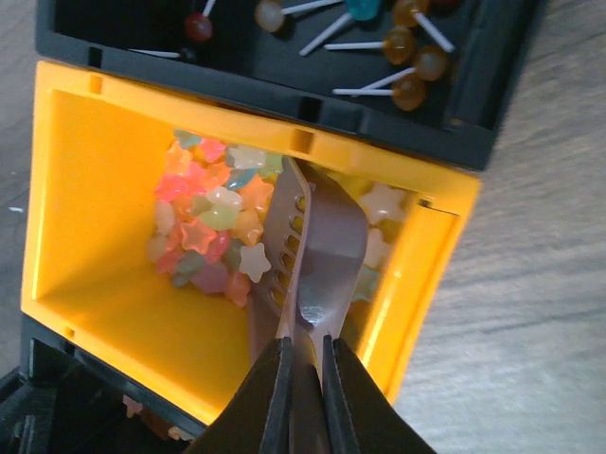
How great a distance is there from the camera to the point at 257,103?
114mm

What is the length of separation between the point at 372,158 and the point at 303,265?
3.9 centimetres

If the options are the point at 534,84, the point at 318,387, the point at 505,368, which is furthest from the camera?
the point at 505,368

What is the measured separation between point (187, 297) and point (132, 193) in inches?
2.57

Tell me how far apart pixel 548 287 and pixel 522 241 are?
24 millimetres

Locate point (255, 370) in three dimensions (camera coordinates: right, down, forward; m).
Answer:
(-0.009, 0.029, 0.075)

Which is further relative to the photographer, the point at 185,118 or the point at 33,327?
the point at 33,327

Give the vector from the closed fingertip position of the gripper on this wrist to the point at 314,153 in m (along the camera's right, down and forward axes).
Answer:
(0.003, -0.057, 0.019)

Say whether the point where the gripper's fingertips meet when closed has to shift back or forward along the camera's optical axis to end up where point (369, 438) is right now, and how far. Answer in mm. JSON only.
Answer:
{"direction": "back", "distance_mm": 42}

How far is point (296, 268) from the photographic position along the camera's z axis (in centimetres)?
10.9

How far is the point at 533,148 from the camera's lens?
0.158m

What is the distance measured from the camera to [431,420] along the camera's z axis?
0.195 m

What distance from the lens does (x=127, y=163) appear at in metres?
0.192

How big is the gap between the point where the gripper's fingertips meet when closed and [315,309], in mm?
17

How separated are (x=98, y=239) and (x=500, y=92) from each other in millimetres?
192

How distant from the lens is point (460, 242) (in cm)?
17.6

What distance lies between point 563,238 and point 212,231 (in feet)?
0.563

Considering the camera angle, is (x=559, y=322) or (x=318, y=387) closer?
(x=318, y=387)

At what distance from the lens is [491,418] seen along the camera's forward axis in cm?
18.4

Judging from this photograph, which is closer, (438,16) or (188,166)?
(438,16)

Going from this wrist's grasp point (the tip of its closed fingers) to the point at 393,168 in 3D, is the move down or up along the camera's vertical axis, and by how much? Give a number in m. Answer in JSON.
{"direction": "up", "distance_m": 0.053}

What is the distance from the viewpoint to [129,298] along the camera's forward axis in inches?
7.62

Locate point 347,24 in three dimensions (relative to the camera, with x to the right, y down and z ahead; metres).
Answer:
(0.022, -0.097, 0.176)

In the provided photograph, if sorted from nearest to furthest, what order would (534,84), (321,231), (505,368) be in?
(321,231) < (534,84) < (505,368)

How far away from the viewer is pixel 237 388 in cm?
15.5

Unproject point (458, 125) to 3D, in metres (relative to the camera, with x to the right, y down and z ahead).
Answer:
(0.049, -0.032, 0.115)
